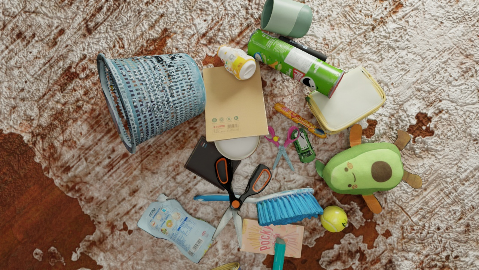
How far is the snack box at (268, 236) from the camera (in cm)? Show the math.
Edge pixels: (242, 234), (302, 241)
Real size ~ 15.6 cm
Apparent size = sqrt((302 - 242)**2 + (241 - 234)**2) = 60 px
Focal length ~ 340 px
Distance = focal length * real size / apparent size = 340 * 15.6 / 60 = 88.4 cm
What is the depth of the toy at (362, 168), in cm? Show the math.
Edge pixels: (339, 193), (405, 131)
Real size ~ 22.0 cm
Apparent size = sqrt((405 - 339)**2 + (193 - 131)**2) = 91 px
Distance = focal length * real size / apparent size = 340 * 22.0 / 91 = 82.2 cm
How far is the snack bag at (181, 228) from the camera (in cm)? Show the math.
Edge pixels: (147, 207), (210, 246)
Real size ~ 19.1 cm
Apparent size = sqrt((210 - 147)**2 + (246 - 207)**2) = 74 px
Distance = focal length * real size / apparent size = 340 * 19.1 / 74 = 87.8 cm
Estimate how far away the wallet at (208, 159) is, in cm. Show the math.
Edge pixels: (194, 147), (234, 171)
Real size ~ 12.1 cm
Apparent size = sqrt((234 - 194)**2 + (171 - 147)**2) = 47 px
Distance = focal length * real size / apparent size = 340 * 12.1 / 47 = 87.5 cm
